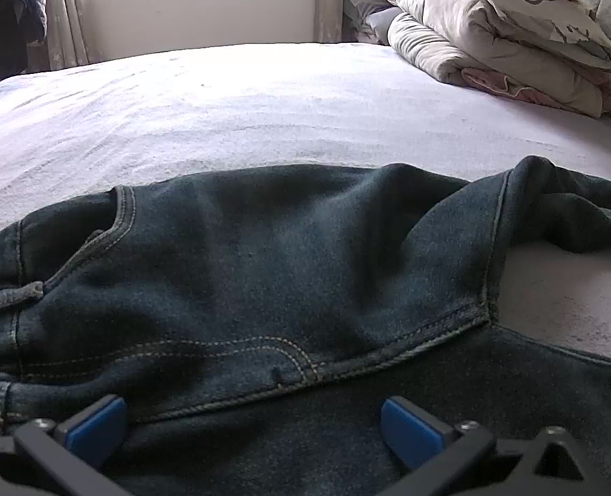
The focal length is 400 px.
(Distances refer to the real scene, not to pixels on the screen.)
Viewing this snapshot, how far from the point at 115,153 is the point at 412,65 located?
2.755ft

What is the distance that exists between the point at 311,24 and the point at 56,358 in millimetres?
2328

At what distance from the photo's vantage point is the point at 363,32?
1.845 m

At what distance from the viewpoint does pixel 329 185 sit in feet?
0.803

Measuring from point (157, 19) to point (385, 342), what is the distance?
2.331m

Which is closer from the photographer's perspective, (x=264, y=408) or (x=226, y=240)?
(x=264, y=408)

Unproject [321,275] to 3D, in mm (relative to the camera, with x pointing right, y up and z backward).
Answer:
(7, -12, -186)

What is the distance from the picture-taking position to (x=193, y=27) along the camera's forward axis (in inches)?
76.46

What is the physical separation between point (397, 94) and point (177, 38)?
71.63 inches

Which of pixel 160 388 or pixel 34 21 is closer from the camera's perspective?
pixel 160 388

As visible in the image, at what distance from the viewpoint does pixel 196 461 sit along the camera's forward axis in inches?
4.84

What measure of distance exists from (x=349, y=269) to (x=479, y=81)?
2.573 ft

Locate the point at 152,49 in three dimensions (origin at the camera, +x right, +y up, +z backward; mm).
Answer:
(-817, 1164, -1962)

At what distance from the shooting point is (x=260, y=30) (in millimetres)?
2021

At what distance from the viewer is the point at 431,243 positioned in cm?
20.2

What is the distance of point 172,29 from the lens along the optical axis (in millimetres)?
1926

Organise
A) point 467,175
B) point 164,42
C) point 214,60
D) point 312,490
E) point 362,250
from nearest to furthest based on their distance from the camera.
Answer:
point 312,490
point 362,250
point 467,175
point 214,60
point 164,42

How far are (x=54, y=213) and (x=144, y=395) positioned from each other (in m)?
0.123

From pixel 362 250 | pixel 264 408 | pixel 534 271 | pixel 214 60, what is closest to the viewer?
pixel 264 408

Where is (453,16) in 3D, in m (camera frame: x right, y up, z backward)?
(0.336, 0.515, -0.728)

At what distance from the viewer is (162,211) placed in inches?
7.99

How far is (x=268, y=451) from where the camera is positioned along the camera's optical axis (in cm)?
12.9

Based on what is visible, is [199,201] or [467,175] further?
[467,175]
